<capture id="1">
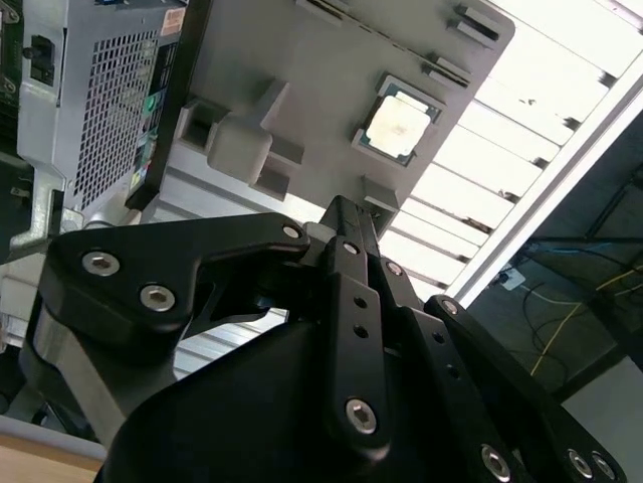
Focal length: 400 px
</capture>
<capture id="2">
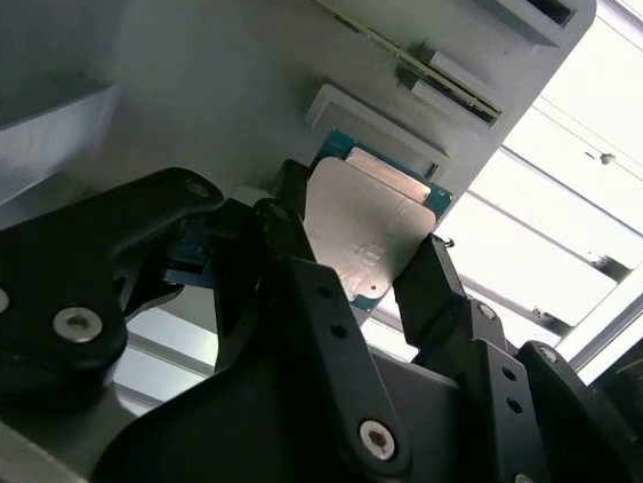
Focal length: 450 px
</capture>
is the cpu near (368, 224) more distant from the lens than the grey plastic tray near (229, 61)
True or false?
False.
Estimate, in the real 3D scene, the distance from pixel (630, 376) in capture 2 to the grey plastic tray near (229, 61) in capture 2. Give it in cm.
155.6 centimetres
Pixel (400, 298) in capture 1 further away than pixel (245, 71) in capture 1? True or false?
False.
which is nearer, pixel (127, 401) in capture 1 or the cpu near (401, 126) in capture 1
Pixel (127, 401) in capture 1 is closer.
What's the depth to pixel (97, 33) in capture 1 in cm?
18.9 centimetres or so.
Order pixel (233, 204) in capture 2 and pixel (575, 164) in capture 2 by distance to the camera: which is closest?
The nearer one is pixel (233, 204) in capture 2.
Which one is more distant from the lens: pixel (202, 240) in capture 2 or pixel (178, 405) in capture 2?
Farther: pixel (202, 240) in capture 2
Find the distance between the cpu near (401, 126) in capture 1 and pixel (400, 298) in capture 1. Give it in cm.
About 24.7 centimetres.
